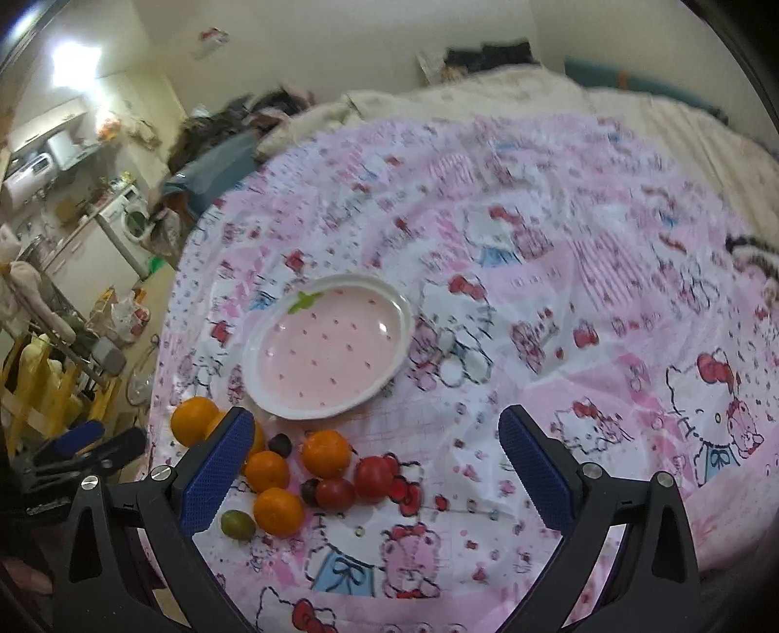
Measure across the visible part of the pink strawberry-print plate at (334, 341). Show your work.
Physical size: about 19.7 cm
Edges: (247, 390), (409, 303)
Apparent size = sqrt((409 - 247)^2 + (390 - 303)^2) = 184 px
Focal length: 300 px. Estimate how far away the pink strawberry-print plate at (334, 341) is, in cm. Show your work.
Depth = focal length * physical size / apparent size = 300 * 19.7 / 184 = 32.1 cm
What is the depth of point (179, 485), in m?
0.061
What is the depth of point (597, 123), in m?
0.486
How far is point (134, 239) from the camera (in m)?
1.922
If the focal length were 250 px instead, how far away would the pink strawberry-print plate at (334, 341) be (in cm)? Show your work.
Depth = focal length * physical size / apparent size = 250 * 19.7 / 184 = 26.8 cm
